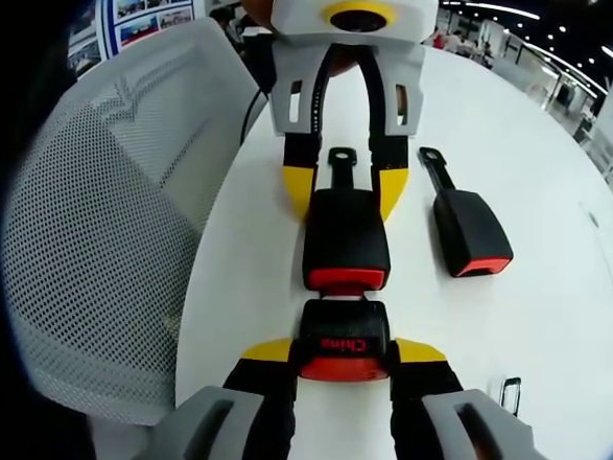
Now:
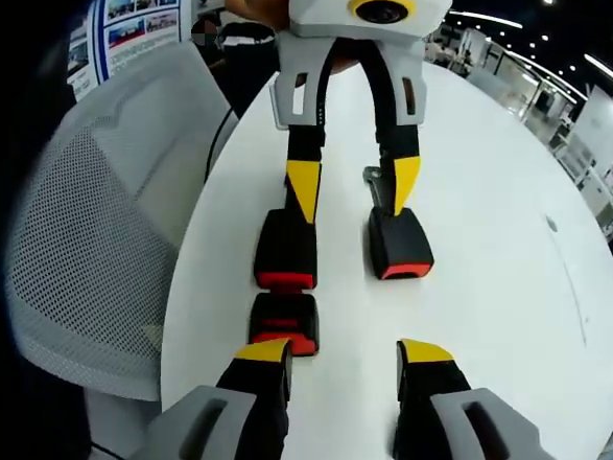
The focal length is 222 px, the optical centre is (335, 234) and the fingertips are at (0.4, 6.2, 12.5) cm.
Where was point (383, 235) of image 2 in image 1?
[459, 226]
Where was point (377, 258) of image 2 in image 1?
[451, 254]
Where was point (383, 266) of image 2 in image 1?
[461, 261]
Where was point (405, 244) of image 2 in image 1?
[482, 237]
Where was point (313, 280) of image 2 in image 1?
[383, 280]
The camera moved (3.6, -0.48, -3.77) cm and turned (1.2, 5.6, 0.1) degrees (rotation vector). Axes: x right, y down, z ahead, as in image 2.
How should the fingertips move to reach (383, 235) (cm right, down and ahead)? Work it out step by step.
Match in image 1: (459, 226)
Lens distortion: too large to triangulate
Depth by eye ~ 19.5 cm
Right of the camera = (x - centre x) * depth / focal length = (383 - 335) * 19.5 / 222 = 4.2 cm
Down from the camera = (y - centre y) * depth / focal length = (235 - 234) * 19.5 / 222 = 0.1 cm
Offset = (right, down, depth) - fingertips = (4.2, 0.1, 19.5) - (0.4, 6.2, 12.5) = (3.8, -6.1, 7.0) cm
Would the fingertips close on that exact spot? no
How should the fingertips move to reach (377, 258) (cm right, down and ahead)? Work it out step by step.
Match in image 1: (451, 254)
Lens distortion: too large to triangulate
Depth by eye ~ 19.6 cm
Right of the camera = (x - centre x) * depth / focal length = (377 - 335) * 19.6 / 222 = 3.7 cm
Down from the camera = (y - centre y) * depth / focal length = (258 - 234) * 19.6 / 222 = 2.1 cm
Offset = (right, down, depth) - fingertips = (3.7, 2.1, 19.6) - (0.4, 6.2, 12.5) = (3.3, -4.1, 7.1) cm
Would the fingertips close on that exact spot? no
